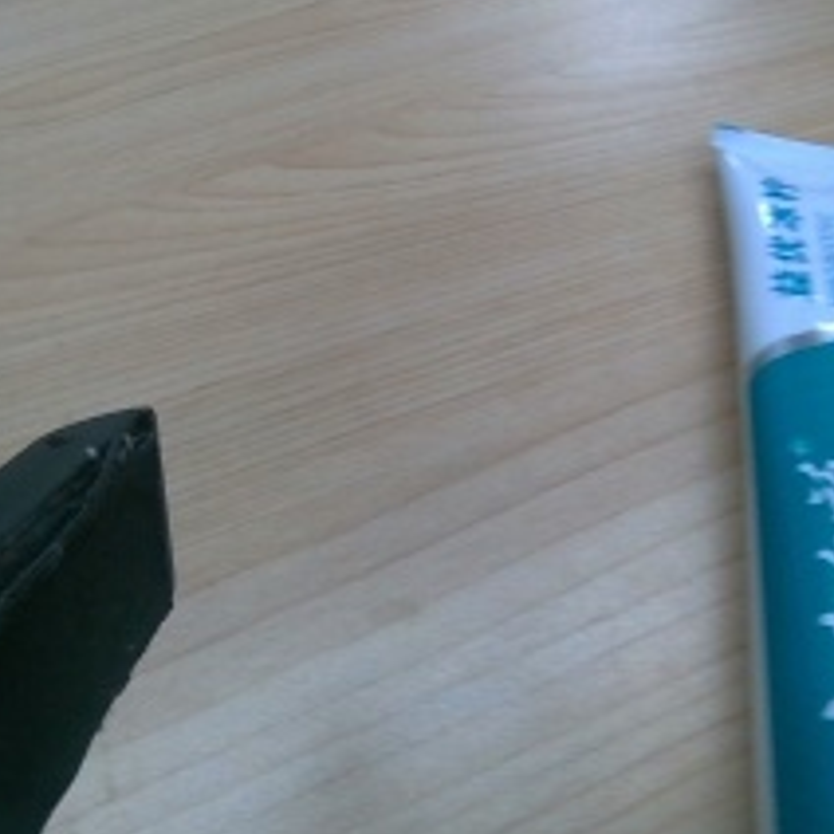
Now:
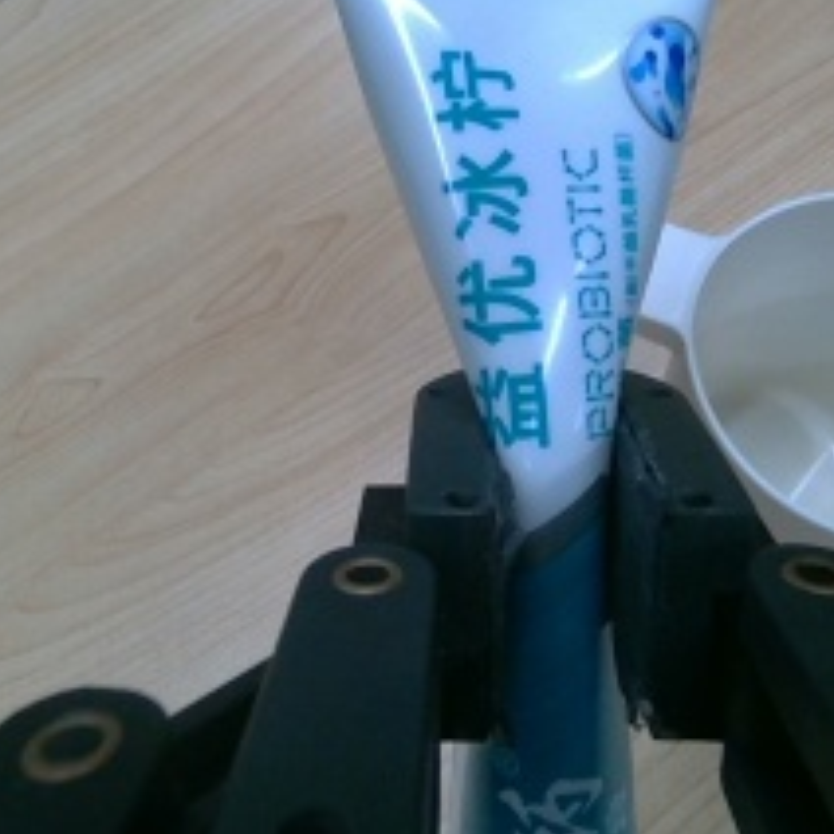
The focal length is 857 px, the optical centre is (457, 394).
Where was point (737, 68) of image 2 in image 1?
out of view
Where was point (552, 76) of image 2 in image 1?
moved
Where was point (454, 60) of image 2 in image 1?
moved
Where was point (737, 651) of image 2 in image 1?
on the gripper
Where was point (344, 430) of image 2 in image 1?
[757, 54]
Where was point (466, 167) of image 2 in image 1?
moved
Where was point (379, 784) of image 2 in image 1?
on the gripper
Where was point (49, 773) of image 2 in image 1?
on the gripper
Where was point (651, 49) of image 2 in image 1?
moved
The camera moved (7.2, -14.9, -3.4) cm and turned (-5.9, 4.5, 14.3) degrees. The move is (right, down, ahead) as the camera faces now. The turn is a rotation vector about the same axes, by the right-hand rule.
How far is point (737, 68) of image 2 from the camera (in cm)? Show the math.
In image 1: out of view, so can't triangulate
Estimated depth ≈ 31.5 cm
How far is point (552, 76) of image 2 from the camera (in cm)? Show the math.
In image 1: it moved, so can't triangulate
Estimated depth ≈ 7.8 cm
